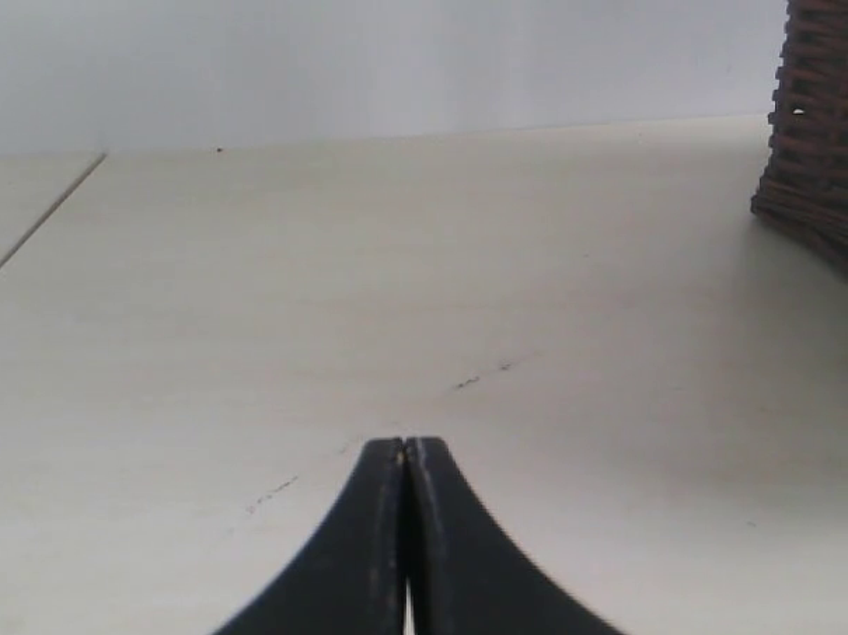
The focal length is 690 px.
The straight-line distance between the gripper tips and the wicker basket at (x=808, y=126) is 40.1 cm.
